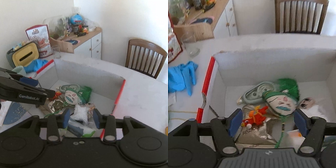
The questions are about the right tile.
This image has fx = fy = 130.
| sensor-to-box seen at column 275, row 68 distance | 29.4 cm |
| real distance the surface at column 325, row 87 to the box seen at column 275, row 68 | 14.8 cm |
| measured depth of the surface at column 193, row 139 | 6.9 cm |
